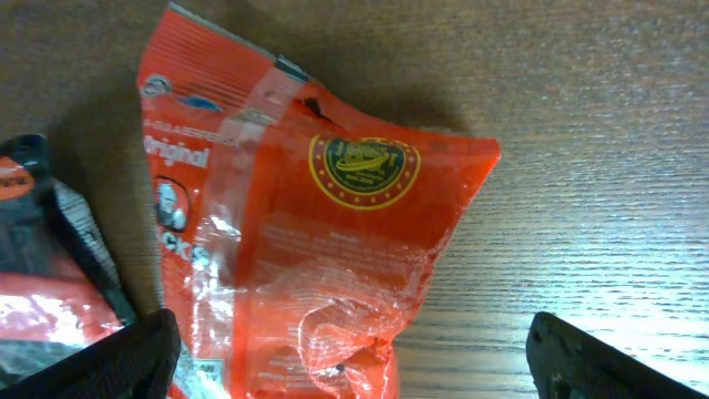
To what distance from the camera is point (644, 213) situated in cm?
12.4

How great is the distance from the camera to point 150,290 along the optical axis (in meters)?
0.161

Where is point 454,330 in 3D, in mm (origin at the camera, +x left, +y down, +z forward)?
(-42, 53, 144)

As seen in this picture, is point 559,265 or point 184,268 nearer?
point 184,268

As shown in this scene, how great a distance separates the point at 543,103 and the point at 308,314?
0.104m

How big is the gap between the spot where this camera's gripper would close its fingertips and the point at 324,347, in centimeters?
2.1

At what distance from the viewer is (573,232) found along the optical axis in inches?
5.09

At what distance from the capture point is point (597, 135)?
121mm

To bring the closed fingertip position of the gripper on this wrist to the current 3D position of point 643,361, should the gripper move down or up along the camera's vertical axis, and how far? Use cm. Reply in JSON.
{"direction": "down", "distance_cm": 2.8}

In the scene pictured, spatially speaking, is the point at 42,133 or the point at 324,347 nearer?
the point at 324,347

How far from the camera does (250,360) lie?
0.115 meters

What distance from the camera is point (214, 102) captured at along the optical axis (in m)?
0.109

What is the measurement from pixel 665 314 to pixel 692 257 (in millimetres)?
23

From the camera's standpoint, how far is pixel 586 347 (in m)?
0.073

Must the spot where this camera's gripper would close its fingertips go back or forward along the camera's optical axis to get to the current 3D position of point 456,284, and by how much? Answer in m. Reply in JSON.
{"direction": "forward", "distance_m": 0.045}

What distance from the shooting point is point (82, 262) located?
14.5 cm

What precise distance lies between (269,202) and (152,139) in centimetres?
4.2

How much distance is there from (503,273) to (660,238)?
0.054m

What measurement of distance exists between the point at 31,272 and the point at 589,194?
0.678ft

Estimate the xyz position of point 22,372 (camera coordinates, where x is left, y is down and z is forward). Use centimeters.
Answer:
(14.0, 7.4, 15.2)

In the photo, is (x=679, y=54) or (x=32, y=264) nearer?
(x=679, y=54)

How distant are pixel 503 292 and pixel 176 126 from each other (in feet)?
0.421

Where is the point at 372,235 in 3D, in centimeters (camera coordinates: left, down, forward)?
(-0.6, 1.0, 9.7)

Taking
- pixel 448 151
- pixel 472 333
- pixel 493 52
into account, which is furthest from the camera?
pixel 472 333

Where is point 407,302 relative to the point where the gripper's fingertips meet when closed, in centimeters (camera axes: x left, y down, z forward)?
(-1.6, -0.5, 0.9)

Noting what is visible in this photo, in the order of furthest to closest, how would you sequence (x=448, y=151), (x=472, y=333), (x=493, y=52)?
(x=472, y=333)
(x=493, y=52)
(x=448, y=151)

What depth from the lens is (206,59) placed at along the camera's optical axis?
0.117m
